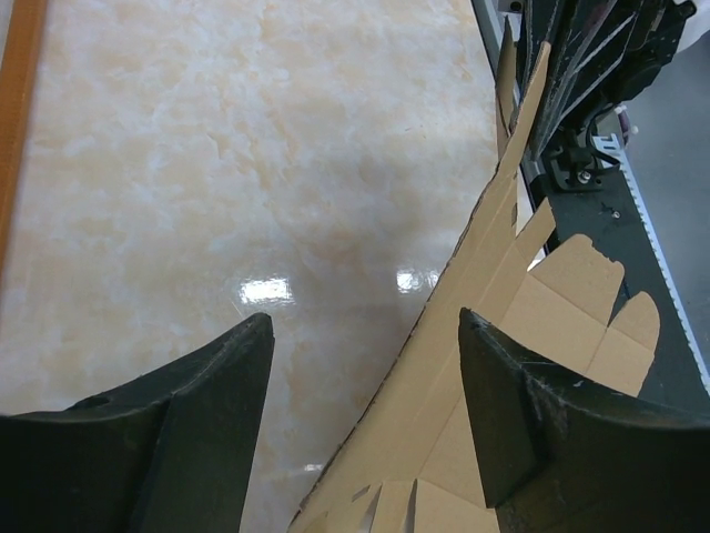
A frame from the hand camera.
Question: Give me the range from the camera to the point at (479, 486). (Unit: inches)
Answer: ~13.1in

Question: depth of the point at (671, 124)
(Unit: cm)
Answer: ~54.5cm

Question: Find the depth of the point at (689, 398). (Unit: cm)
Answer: ~40.6cm

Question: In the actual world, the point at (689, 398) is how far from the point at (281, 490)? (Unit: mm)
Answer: ~383mm

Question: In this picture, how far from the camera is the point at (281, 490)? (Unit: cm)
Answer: ~29.8cm

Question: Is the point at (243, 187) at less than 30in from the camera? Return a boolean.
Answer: true

